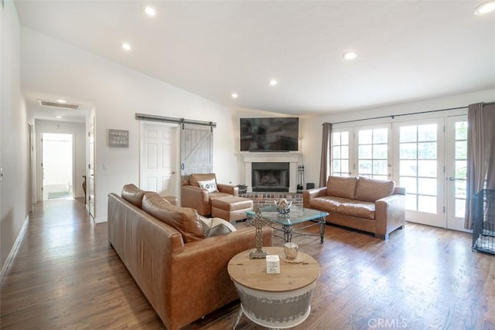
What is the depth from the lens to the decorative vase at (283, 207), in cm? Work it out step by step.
Edges: (274, 203), (292, 203)
Actual span parallel to the image plane ≈ 23.2 cm
Apparent span = 292 − 274 = 18 px
Focal length ≈ 230 px
Depth = focal length × actual span ÷ apparent span = 230 × 23.2 ÷ 18 = 296.4 cm
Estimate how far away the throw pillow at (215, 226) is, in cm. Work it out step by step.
Edges: (202, 227), (235, 227)
Actual span parallel to the image plane ≈ 27.4 cm
Apparent span = 235 − 202 = 33 px
Depth = focal length × actual span ÷ apparent span = 230 × 27.4 ÷ 33 = 191.0 cm
